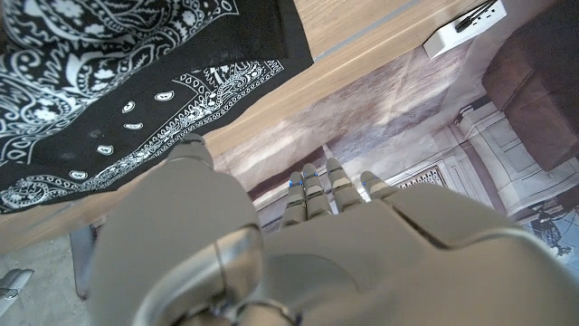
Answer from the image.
Input: Point 448,167 vs the bandana at 109,81, which is nearer the lens? Tell me briefly.
Output: The bandana at 109,81.
Input: How far is point 268,38 from where the picture was taken? Tell me briefly.
Output: Around 8.6 inches.
Input: Measure how far the bandana at 109,81 and point 448,167 are from each other. Tell me briefly.
Output: Roughly 26.1 inches in a straight line.
Input: What's the spatial distance between point 268,38 and point 485,142? Tell me briefly.
Output: Close to 23.7 inches.
